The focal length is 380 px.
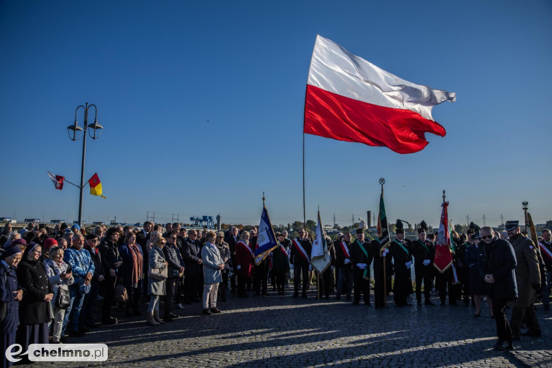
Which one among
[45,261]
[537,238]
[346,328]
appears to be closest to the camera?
[45,261]

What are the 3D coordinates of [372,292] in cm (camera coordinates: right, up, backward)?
(372, -418, -1461)

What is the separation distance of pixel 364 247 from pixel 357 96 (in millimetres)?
4832

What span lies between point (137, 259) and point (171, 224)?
8.22ft

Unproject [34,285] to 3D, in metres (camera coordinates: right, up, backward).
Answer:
(-4.02, -1.69, -6.29)

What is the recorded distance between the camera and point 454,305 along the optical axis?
11891 mm

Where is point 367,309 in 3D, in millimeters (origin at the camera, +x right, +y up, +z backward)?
(2701, -3683, -11094)

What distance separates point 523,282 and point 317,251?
6292 millimetres

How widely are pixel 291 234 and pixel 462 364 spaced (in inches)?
1466

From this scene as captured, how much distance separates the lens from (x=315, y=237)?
13141 millimetres

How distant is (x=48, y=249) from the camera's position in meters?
7.90

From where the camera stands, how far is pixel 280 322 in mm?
9227

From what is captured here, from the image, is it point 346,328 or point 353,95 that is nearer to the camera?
point 346,328

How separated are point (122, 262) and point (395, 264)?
26.4 feet

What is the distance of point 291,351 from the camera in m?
6.90

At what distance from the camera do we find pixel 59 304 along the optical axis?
722 centimetres

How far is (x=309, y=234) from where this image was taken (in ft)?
47.8

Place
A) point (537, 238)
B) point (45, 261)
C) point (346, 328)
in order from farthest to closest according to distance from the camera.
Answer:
point (537, 238) → point (346, 328) → point (45, 261)

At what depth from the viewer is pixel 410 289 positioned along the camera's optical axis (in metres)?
12.5

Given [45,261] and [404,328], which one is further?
[404,328]

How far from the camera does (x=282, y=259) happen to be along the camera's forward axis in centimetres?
1377

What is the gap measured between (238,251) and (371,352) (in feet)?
23.5
